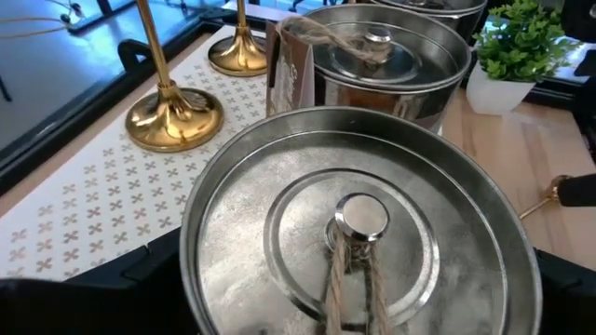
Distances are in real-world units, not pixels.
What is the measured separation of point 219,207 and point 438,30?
0.409 feet

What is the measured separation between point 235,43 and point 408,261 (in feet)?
0.809

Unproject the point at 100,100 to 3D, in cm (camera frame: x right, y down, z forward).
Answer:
(-30.0, -10.4, 44.7)

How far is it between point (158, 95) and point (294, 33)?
0.131m

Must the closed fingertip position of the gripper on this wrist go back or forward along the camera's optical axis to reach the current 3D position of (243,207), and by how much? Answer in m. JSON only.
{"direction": "back", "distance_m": 0.023}

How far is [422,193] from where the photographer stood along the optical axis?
0.096 metres

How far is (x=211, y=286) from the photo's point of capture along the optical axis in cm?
7.2

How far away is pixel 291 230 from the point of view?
0.084 meters

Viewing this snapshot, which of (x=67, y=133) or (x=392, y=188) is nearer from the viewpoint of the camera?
(x=392, y=188)

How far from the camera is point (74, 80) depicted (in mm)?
2002

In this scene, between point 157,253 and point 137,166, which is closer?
point 157,253

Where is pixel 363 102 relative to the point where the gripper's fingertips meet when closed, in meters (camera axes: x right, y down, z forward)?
(0.013, -0.044, 0.000)

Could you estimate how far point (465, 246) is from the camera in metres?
0.085

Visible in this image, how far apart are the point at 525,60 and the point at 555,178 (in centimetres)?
17.1

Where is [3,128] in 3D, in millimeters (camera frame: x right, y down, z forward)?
(-1653, -231, 1661)

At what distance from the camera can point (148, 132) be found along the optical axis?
0.200 m

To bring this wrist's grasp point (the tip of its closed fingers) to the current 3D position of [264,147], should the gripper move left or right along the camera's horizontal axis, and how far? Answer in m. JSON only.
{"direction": "left", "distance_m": 0.022}

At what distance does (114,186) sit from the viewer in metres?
0.179

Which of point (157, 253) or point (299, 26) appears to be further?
point (299, 26)

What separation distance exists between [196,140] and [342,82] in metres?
0.127

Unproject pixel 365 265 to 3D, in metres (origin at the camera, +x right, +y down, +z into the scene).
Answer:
(0.017, 0.025, 0.079)

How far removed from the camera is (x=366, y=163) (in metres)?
0.101

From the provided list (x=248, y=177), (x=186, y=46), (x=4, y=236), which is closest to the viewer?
(x=248, y=177)

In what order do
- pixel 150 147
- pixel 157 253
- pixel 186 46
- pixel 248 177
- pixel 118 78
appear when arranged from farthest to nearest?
1. pixel 186 46
2. pixel 118 78
3. pixel 150 147
4. pixel 248 177
5. pixel 157 253

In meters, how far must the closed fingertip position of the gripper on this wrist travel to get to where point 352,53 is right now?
0.065

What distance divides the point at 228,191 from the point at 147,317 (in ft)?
0.125

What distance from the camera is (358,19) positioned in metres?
0.143
